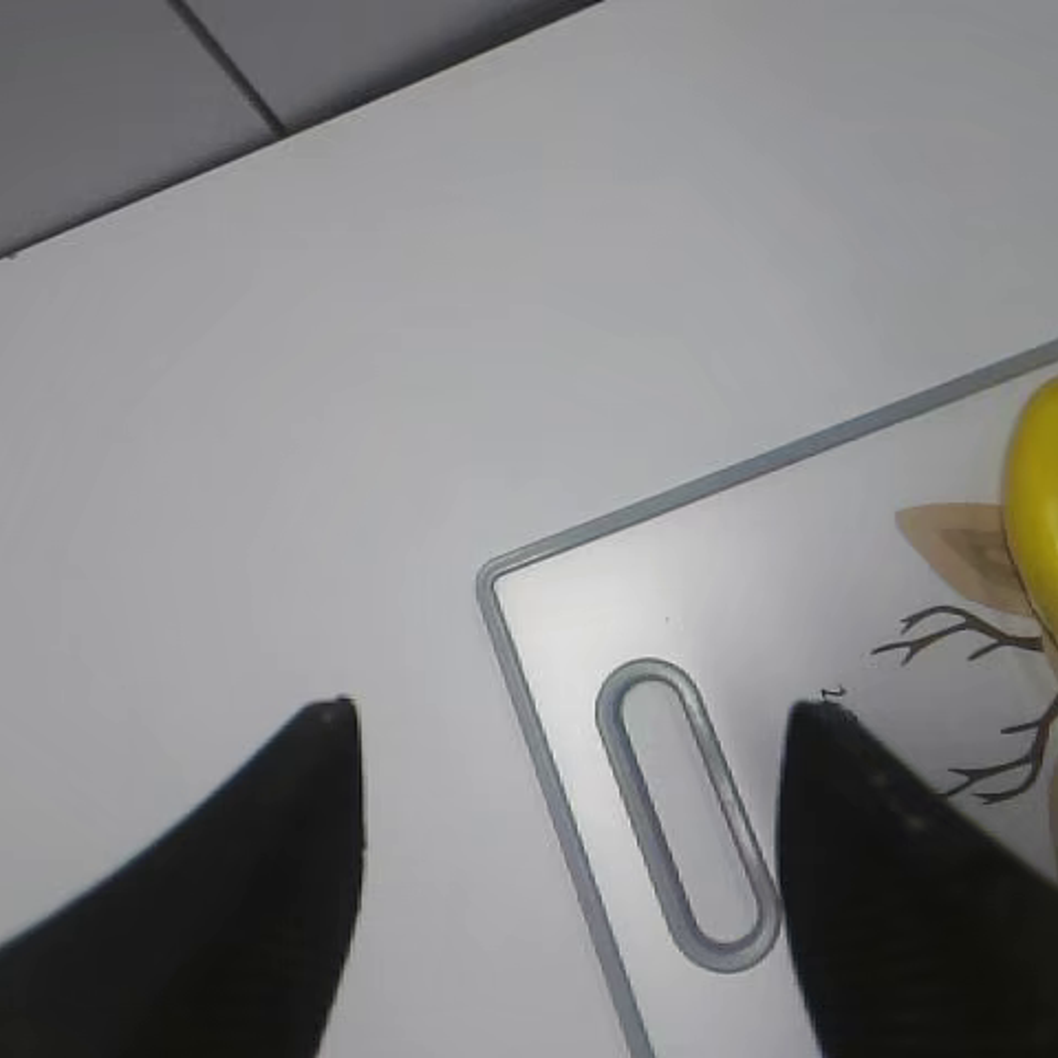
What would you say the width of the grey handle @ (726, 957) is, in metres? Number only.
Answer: 0.039
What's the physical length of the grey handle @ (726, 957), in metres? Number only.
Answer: 0.110
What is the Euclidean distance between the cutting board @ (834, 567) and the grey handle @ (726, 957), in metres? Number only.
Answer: 0.141
